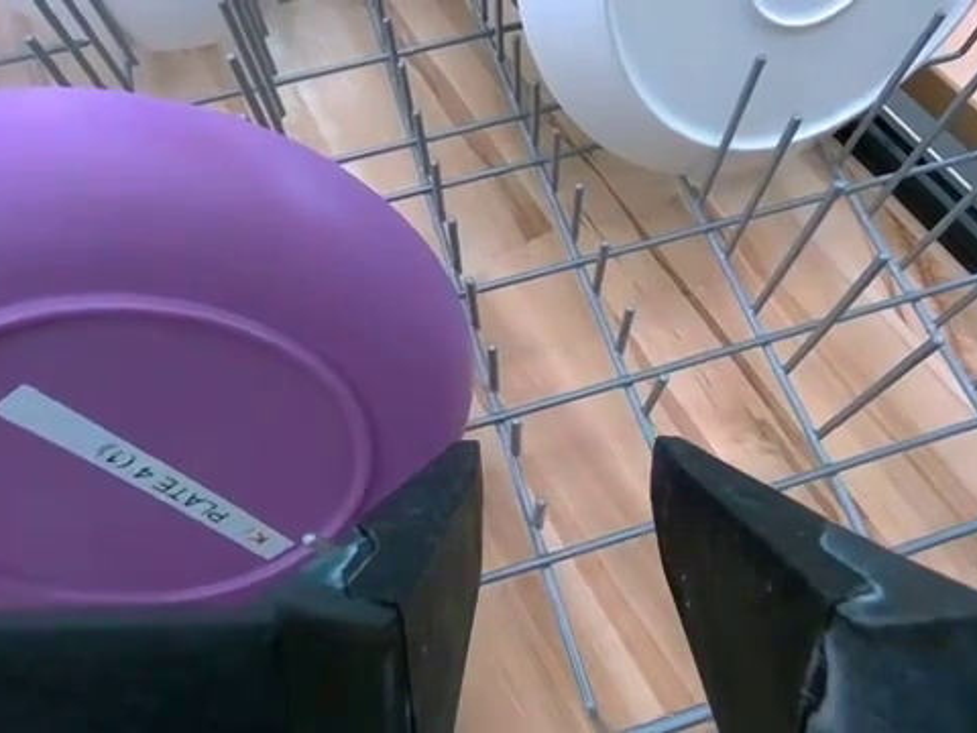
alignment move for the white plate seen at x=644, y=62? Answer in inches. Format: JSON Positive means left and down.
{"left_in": -1.7, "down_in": -3.0}
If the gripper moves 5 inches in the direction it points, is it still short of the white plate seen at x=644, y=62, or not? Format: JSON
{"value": true}
